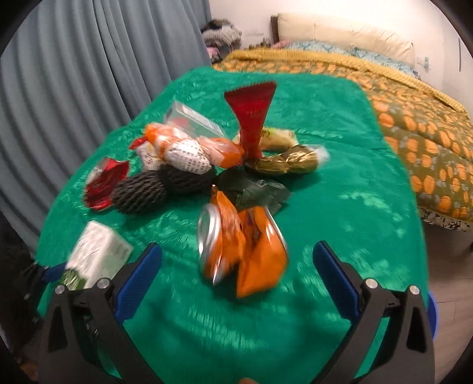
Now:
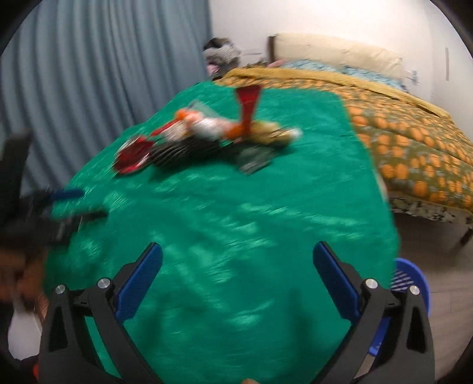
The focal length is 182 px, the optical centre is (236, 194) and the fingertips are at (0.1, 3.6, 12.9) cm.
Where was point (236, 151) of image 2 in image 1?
[238, 190]
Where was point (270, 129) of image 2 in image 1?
[284, 141]
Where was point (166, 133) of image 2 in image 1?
[143, 152]
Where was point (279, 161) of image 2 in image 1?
[300, 199]
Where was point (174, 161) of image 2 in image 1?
[147, 206]
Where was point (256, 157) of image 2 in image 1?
[267, 197]
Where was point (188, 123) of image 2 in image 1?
[164, 149]
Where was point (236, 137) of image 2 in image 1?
[237, 165]
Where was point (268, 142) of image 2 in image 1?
[284, 170]
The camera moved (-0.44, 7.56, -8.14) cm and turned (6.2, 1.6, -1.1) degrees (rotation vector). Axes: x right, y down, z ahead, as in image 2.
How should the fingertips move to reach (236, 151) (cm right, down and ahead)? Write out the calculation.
Same point in image 1: (238, 190)
Lens distortion: small
Corrected for the turn = (238, 190) rotated by (-6.2, -1.6, 1.1) degrees = (233, 210)
Shift in y = 210 - 151 = 59 px
Pixels from centre = 210 - 194 = 16 px
Depth = (focal length * move down - pixels from centre * move ahead) / shift = (182 * 7.56 - 16 * (-8.14)) / 59 = (1375.92 - (-130.24)) / 59 = 1506.16 / 59 = 25.5 cm
Right of the camera = (x - centre x) * depth / focal length = (236 - 236) * 25.5 / 182 = 0.0 cm
Down from the camera = (y - centre y) * depth / focal length = (151 - 194) * 25.5 / 182 = -6.0 cm
From the fingertips = (right, down, depth) - fingertips = (0.0, -6.0, 25.5) - (0.1, 3.6, 12.9) = (-0.1, -9.6, 12.6) cm
Would the fingertips close on that exact spot? no
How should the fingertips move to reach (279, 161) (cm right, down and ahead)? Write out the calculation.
Same point in image 1: (300, 199)
Lens distortion: small
Corrected for the turn = (300, 199) rotated by (-6.2, -1.6, 1.1) degrees = (295, 220)
Shift in y = 220 - 161 = 59 px
Pixels from centre = 220 - 194 = 26 px
Depth = (focal length * move down - pixels from centre * move ahead) / shift = (182 * 7.56 - 26 * (-8.14)) / 59 = (1375.92 - (-211.64)) / 59 = 1587.56 / 59 = 26.9 cm
Right of the camera: about 6.6 cm
Down from the camera: about -5.0 cm
From the fingertips = (right, down, depth) - fingertips = (6.6, -5.0, 26.9) - (0.1, 3.6, 12.9) = (6.5, -8.6, 14.0) cm
Would the fingertips close on that exact spot? no
